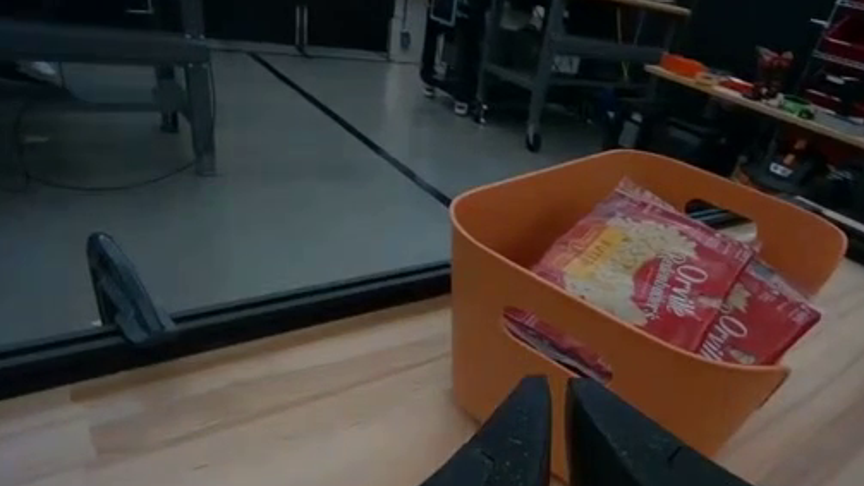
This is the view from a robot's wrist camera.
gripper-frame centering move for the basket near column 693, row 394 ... 6.5 centimetres right / 5.7 centimetres down
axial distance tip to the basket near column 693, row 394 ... 10.8 centimetres
